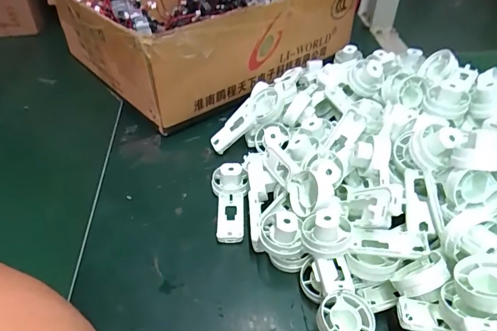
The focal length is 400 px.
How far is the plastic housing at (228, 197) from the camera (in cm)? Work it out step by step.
Edges: (229, 162), (229, 243)
True size ≈ 7.9 cm
Size in the image = 243 - 162 = 81 px
Depth = focal length × true size / size in the image = 400 × 7.9 / 81 = 39.0 cm
